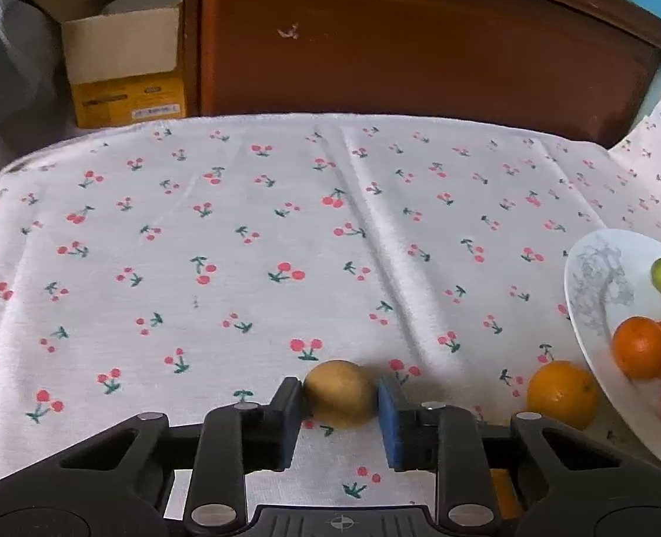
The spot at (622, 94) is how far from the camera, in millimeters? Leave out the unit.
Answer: 361
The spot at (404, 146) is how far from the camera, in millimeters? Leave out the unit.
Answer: 320
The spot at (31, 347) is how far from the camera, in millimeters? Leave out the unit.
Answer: 164
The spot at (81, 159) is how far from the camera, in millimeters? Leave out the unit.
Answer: 261
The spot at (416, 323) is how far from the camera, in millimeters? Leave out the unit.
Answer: 208
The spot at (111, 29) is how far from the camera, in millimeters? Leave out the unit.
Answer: 346
